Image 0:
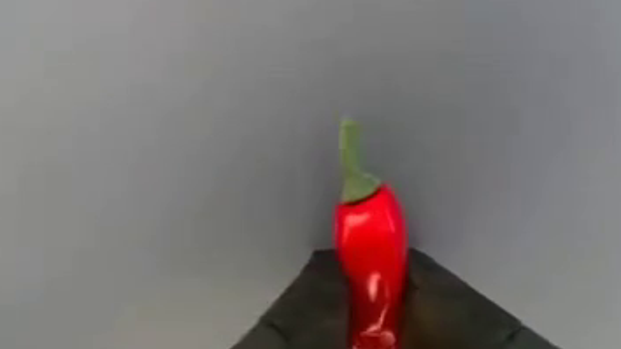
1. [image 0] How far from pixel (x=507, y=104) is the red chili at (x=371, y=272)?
1.5 in
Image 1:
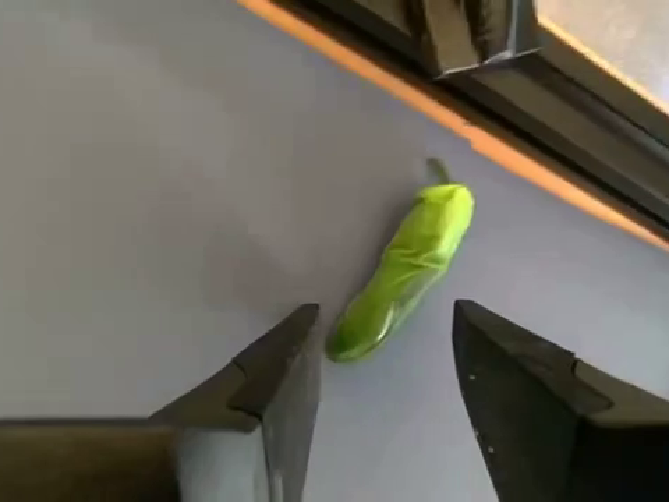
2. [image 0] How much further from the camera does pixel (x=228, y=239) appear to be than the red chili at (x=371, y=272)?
0.8 in
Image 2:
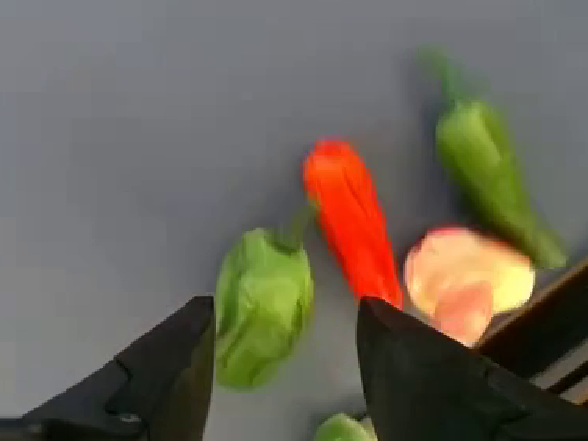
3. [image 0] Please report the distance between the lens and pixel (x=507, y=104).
4.0 in
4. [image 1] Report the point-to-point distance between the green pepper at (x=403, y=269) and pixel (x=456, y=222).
0.7 in
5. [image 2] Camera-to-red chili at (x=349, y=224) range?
5.0 in
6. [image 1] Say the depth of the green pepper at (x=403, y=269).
4.4 in
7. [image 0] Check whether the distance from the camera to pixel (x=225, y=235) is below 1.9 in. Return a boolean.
false
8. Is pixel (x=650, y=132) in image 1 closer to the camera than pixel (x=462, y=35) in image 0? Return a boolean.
false
